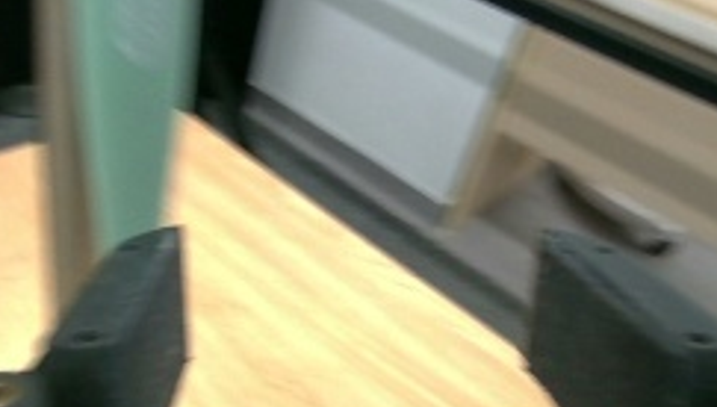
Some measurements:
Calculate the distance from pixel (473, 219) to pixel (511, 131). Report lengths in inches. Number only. 13.5
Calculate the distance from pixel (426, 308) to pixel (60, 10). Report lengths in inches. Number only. 19.0
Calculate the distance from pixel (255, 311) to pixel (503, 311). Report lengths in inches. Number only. 43.6
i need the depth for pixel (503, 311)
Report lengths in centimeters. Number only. 154.1
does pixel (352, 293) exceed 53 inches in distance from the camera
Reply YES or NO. NO
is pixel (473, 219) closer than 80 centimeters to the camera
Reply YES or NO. NO
